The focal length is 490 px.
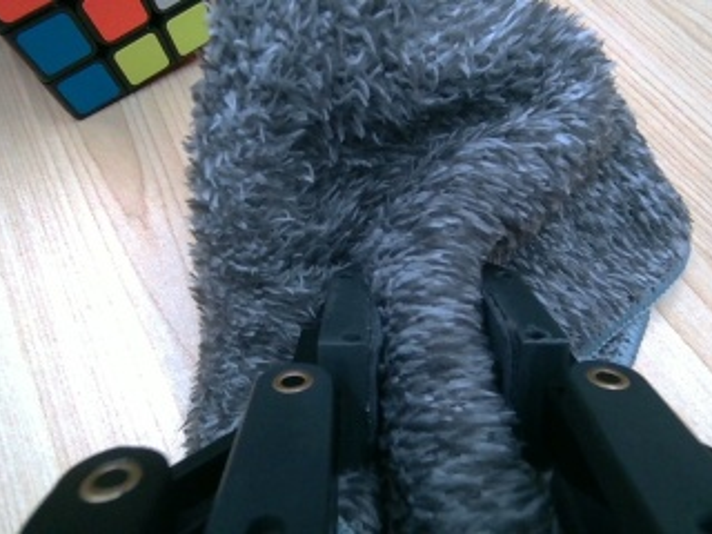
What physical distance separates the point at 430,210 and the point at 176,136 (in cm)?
10.5

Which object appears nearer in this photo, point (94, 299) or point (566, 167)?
point (566, 167)

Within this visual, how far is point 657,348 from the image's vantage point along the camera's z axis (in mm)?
125

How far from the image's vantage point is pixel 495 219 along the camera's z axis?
88 mm

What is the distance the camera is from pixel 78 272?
13.8 cm

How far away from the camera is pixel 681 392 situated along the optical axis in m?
0.124

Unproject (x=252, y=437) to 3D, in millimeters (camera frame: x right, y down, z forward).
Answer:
(-12, 20, 58)

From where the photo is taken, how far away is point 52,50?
141 mm

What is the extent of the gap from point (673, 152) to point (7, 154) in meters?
0.216

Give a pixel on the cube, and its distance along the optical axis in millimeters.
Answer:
(94, 38), 145 millimeters

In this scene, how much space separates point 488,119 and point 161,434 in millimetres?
104

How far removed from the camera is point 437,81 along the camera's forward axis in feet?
0.275

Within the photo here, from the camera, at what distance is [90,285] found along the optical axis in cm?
13.6

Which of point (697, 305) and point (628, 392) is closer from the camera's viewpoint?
point (628, 392)

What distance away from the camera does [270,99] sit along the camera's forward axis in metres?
0.087

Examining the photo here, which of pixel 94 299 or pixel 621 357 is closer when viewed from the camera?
pixel 621 357

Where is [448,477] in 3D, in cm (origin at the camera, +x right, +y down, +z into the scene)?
(1.3, 3.0, 6.8)
